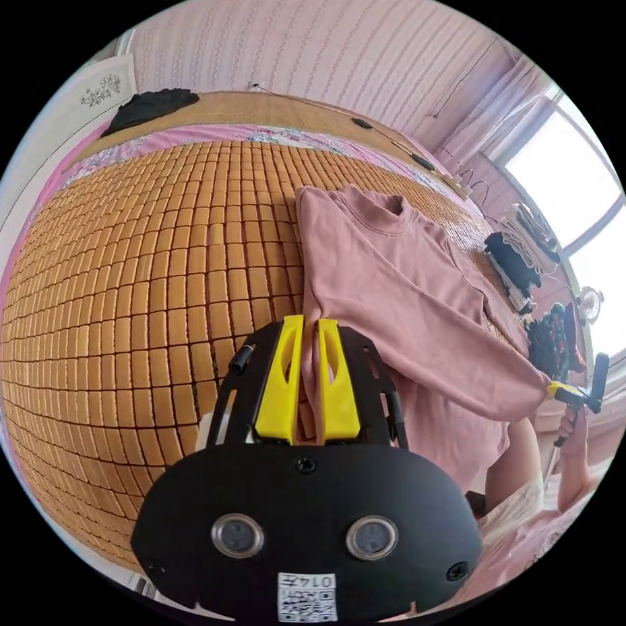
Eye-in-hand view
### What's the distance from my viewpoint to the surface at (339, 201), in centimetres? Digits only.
30.8

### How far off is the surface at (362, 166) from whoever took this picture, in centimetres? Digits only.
45.2

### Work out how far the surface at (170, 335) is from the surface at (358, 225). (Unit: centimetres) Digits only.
32.8

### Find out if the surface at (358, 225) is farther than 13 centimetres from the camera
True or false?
true

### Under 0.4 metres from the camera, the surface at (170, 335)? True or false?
true

